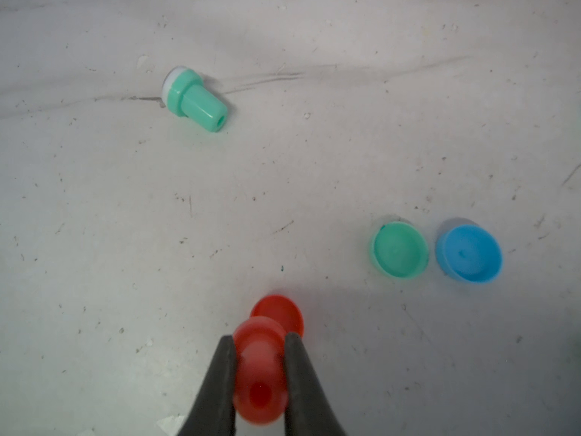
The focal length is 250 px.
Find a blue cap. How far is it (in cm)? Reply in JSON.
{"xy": [470, 257], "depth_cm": 12.7}
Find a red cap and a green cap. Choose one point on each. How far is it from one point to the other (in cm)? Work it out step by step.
Red cap: at (260, 383), depth ≈ 7.0 cm
Green cap: at (187, 98), depth ≈ 14.5 cm
Offset across the image ≈ 11.0 cm
Depth offset = 14.5 − 7.0 = 7.5 cm
Total distance = √(offset across the image² + depth offset²) = √(11.0² + 7.5²) = 13.3 cm
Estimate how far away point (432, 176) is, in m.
0.142
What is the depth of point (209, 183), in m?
0.153
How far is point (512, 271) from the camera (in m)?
0.126
